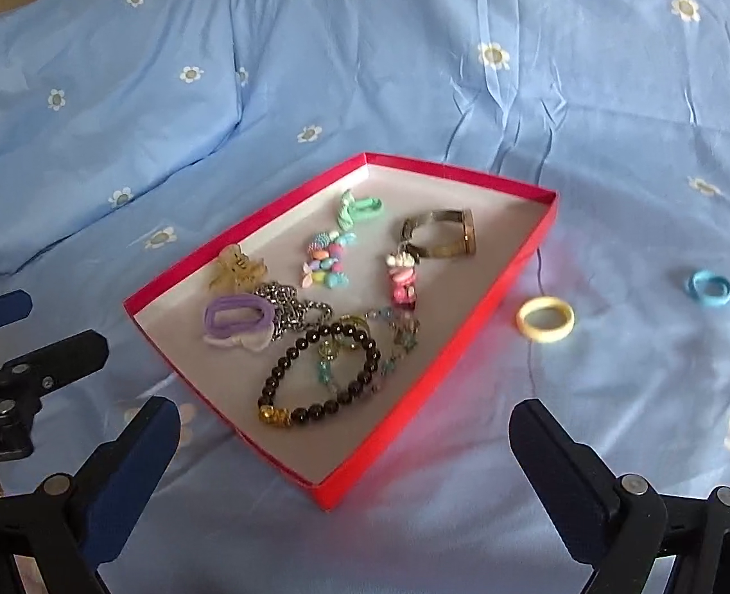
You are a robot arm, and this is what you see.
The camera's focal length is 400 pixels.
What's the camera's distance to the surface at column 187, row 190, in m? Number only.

0.562

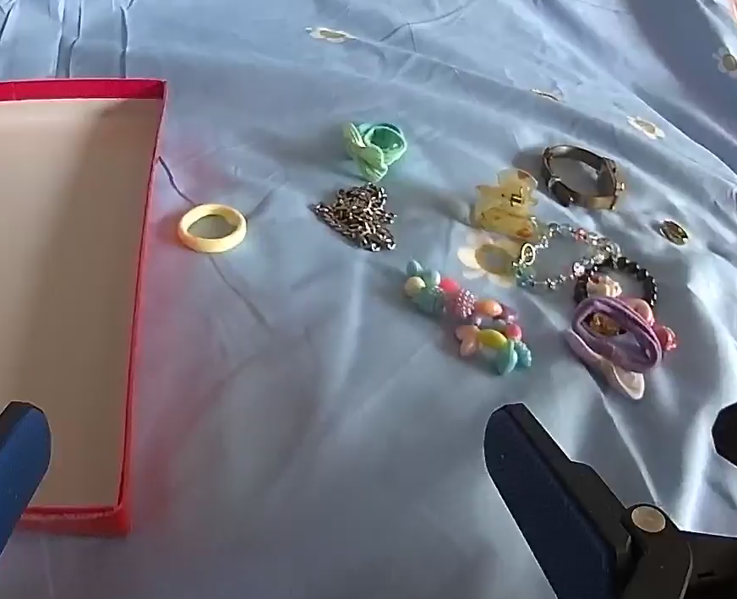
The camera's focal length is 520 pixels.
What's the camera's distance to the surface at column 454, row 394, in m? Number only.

0.203

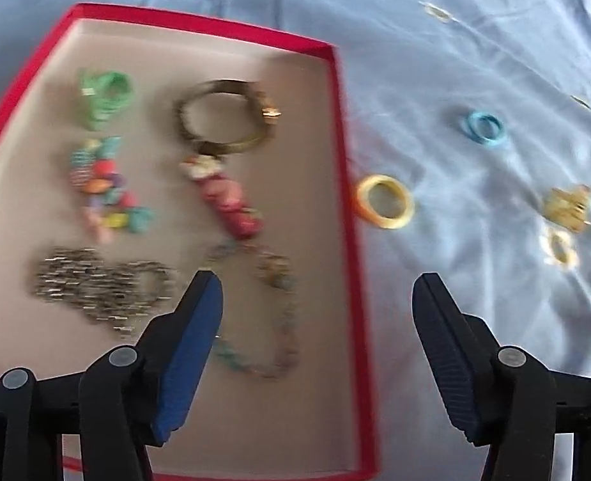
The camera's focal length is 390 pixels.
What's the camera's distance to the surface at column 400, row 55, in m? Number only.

0.320

